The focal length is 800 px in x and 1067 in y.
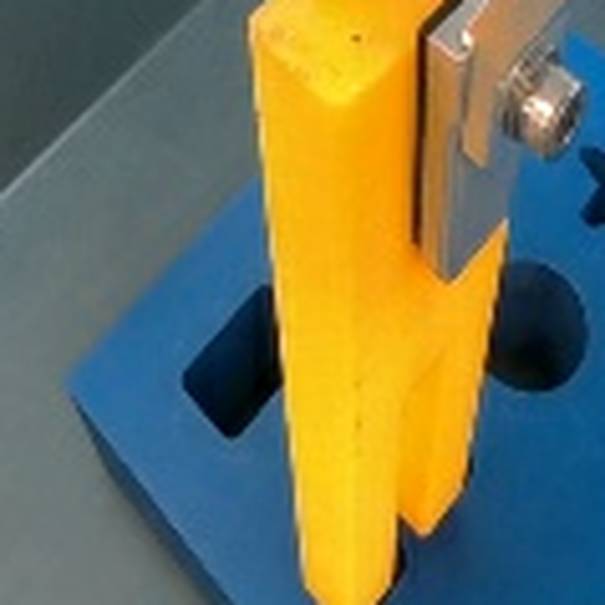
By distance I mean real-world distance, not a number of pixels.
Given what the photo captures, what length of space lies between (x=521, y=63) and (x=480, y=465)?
16.4 cm

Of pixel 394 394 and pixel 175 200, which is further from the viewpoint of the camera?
pixel 175 200

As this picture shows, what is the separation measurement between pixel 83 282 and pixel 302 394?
0.725ft

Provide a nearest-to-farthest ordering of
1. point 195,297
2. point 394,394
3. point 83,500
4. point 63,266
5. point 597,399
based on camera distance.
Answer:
1. point 394,394
2. point 597,399
3. point 195,297
4. point 83,500
5. point 63,266

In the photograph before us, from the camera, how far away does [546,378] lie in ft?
1.049

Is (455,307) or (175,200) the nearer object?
(455,307)

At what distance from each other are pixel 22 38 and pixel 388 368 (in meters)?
0.280

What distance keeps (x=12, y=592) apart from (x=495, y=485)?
18.2 cm

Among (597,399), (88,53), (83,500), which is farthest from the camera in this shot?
(88,53)

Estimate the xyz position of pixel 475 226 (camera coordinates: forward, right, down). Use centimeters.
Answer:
(13.7, 3.0, -1.0)

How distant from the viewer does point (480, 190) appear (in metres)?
0.133

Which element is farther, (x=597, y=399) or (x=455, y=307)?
(x=597, y=399)

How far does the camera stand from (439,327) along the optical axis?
16.8 centimetres

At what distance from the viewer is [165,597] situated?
0.297 m

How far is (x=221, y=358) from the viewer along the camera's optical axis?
0.965ft

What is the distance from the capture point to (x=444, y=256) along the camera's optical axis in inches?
5.31

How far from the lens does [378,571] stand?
0.217 metres

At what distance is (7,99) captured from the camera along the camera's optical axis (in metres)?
0.380

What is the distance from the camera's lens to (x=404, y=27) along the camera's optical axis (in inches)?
4.55

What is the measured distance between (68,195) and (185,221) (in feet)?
0.192

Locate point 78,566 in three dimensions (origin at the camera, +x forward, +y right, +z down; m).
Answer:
(0.305, -0.084, 0.075)

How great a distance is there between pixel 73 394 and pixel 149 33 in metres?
0.192

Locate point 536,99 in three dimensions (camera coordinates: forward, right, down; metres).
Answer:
(0.109, 0.033, -0.021)
